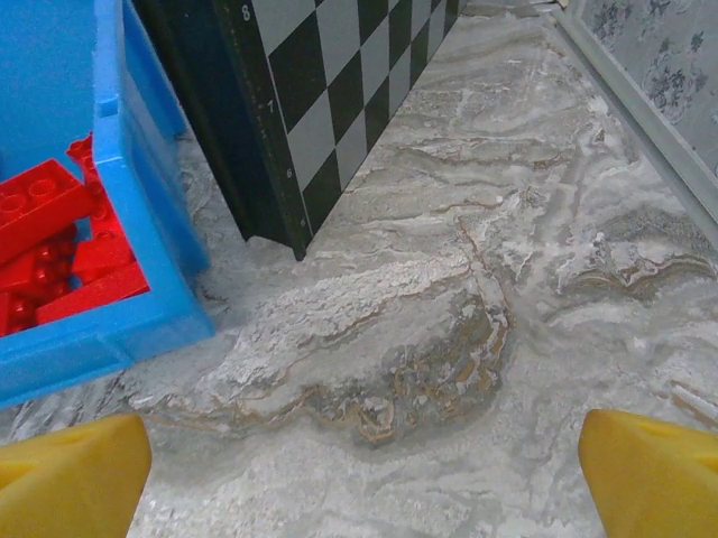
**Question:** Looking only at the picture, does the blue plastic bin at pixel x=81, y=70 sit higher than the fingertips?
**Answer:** yes

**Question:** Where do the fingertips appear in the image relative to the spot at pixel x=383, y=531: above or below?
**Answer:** above

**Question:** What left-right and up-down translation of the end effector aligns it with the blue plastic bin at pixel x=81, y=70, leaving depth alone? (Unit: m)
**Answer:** 0.195 left and 0.069 up

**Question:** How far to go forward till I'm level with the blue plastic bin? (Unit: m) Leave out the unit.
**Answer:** 0.264

